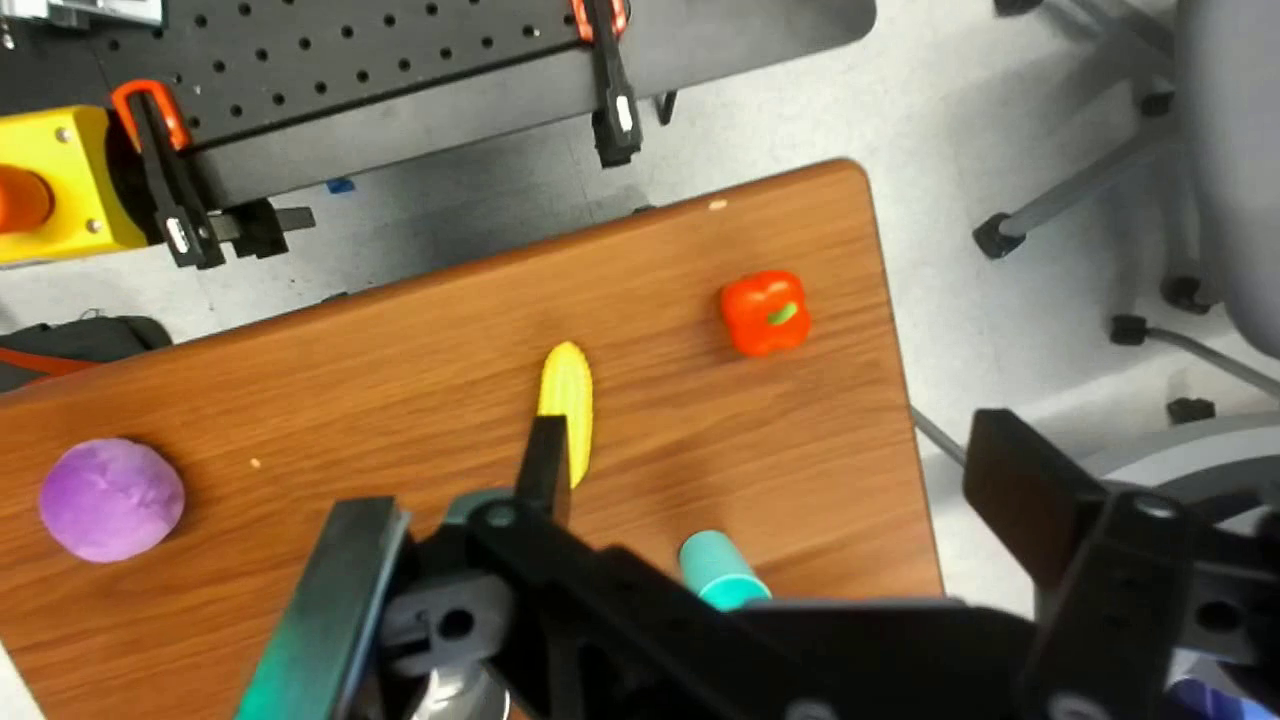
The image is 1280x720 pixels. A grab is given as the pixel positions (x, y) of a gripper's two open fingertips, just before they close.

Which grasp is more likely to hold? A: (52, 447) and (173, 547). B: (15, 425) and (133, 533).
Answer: A

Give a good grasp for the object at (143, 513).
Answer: [[85, 428], [148, 555]]

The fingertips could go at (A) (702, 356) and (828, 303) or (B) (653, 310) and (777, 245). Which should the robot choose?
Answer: A

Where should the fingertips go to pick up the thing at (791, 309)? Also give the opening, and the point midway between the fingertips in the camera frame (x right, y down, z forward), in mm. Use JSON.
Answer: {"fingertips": [[705, 326], [813, 295]], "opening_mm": 64, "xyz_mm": [66, -29, 413]}

